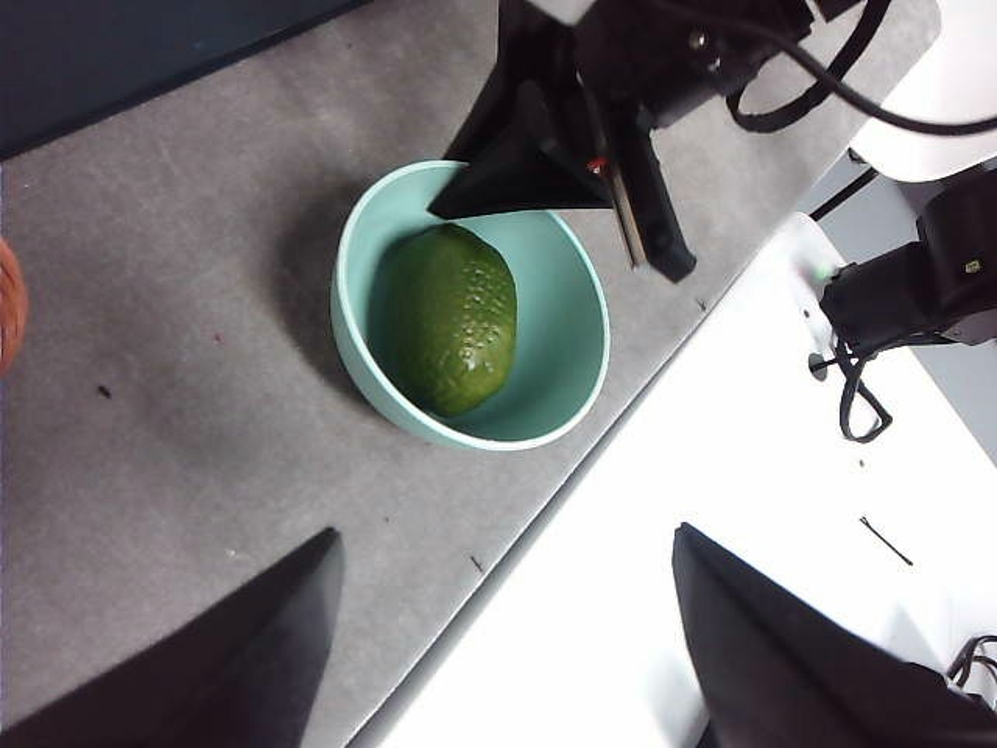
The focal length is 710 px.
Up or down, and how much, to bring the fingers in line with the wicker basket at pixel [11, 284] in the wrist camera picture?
Up by 1.1 in.
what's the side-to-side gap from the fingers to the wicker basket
Left by 5.3 in.
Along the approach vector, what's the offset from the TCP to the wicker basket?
3.3 in.
